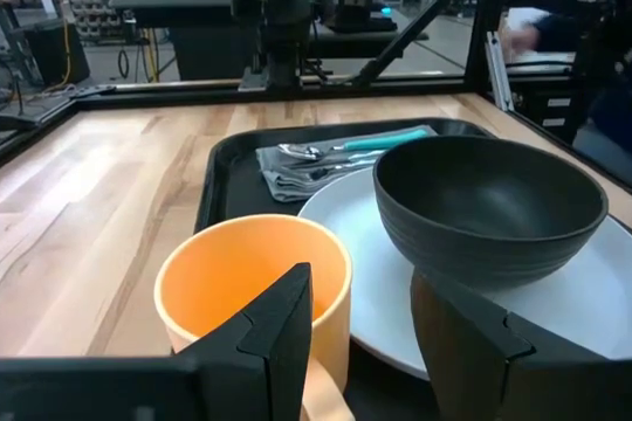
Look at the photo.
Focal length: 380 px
the tray at (x=387, y=395) vert. offset from the tool axis, wrist cam (cm) = 12.2 down
the tray at (x=387, y=395) horizontal side vs hand = right
measured fingertip distance to the dark bowl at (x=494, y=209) (cm) = 25.0
distance camera to the tray at (x=387, y=395) (cm) = 22.3
the cup side relative to gripper (left/right) = left
